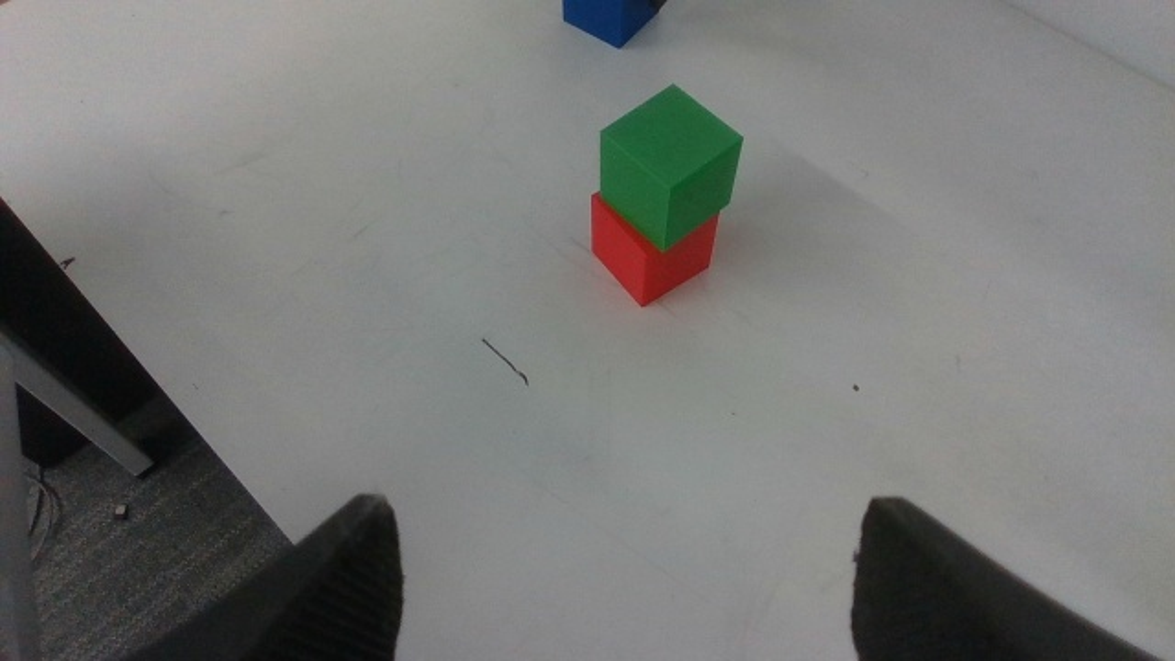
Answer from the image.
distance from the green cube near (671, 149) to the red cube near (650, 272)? 7.5 centimeters
